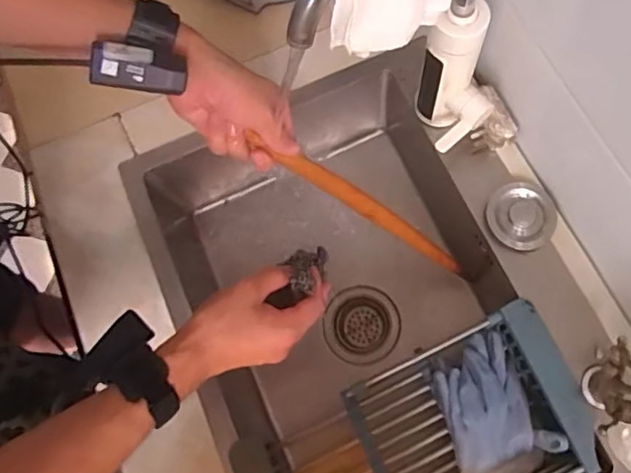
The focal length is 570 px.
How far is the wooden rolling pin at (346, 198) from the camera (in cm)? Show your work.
Edges: (245, 134), (460, 268)
Real span ≈ 29.7 cm
Span in pixels = sqrt((460 - 245)^2 + (268 - 134)^2) = 253 px
Distance from the camera = focal length * real span / span in pixels = 570 * 29.7 / 253 = 66.9 cm
